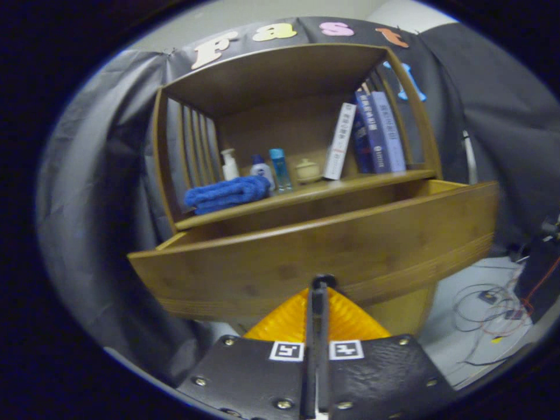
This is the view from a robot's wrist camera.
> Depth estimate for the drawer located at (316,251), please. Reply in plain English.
About 14.4 centimeters.
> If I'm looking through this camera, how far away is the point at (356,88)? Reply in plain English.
52.0 centimeters.
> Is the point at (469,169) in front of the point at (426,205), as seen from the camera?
no
